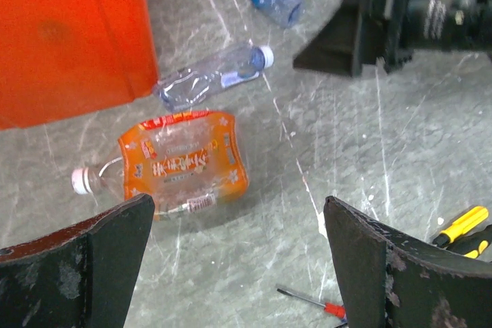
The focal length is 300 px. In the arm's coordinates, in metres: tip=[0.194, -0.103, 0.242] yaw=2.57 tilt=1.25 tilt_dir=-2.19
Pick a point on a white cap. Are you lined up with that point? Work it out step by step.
White cap: pixel (80, 181)
Going straight down, the gripper lands at: (215, 245)
Offset right in the image ≈ -0.157 m
Offset up in the image ≈ 0.061 m
Image right, in the arm's axes = (cos(yaw), sin(yaw)) = (cos(2.57), sin(2.57)) = (-0.841, 0.541)
Image up, in the arm's axes = (-sin(yaw), cos(yaw)) = (-0.541, -0.841)
Move = offset right × image right + offset up × image up = -0.157 × (-0.841, 0.541) + 0.061 × (-0.541, -0.841) = (0.099, -0.136) m
New position = tip + move = (0.194, -0.103) + (0.099, -0.136) = (0.293, -0.239) m
Length of the move = √(0.099² + (-0.136)²) = 0.168 m
Lined up (within 0.02 m)? 0.168 ≥ 0.02, so no
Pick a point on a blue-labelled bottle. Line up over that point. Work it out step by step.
Blue-labelled bottle: pixel (235, 65)
Going straight down, the gripper lands at: (215, 245)
Offset right in the image ≈ 0.012 m
Offset up in the image ≈ 0.242 m
Image right, in the arm's axes = (cos(yaw), sin(yaw)) = (cos(2.57), sin(2.57)) = (-0.841, 0.541)
Image up, in the arm's axes = (-sin(yaw), cos(yaw)) = (-0.541, -0.841)
Move = offset right × image right + offset up × image up = 0.012 × (-0.841, 0.541) + 0.242 × (-0.541, -0.841) = (-0.141, -0.197) m
New position = tip + move = (0.194, -0.103) + (-0.141, -0.197) = (0.053, -0.300) m
Length of the move = √((-0.141)² + (-0.197)²) = 0.242 m
Lined up to begin with (within 0.02 m)? 0.242 ≥ 0.02, so no
